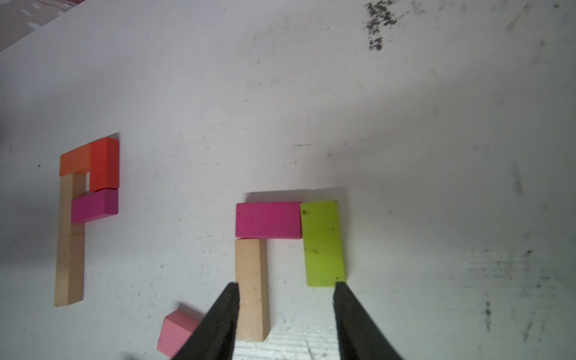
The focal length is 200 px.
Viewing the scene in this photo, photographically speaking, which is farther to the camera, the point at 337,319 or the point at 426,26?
the point at 426,26

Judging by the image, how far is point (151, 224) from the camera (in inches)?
9.06

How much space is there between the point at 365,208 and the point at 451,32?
0.498 ft

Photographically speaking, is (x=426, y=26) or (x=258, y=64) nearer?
(x=426, y=26)

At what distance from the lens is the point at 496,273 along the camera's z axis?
136 millimetres

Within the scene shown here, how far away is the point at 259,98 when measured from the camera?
0.211 m

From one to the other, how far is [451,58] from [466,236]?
13.0 cm

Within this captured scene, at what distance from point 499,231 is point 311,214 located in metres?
0.128

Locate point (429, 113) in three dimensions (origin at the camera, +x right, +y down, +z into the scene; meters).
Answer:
(0.114, -0.048, 0.162)

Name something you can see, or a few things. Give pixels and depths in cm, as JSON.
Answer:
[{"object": "magenta brick", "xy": [267, 219], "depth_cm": 17.4}, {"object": "tan brick", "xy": [252, 290], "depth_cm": 16.9}, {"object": "lime-green brick", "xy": [324, 243], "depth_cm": 15.7}]

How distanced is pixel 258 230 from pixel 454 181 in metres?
0.156

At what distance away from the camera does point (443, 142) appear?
156 millimetres

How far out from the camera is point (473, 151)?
0.490 feet

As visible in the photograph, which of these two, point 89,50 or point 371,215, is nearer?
point 371,215

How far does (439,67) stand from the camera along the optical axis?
0.164 metres

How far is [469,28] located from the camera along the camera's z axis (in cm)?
16.1

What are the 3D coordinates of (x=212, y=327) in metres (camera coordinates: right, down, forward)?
(-0.025, 0.046, 0.067)

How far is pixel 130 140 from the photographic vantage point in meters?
0.260
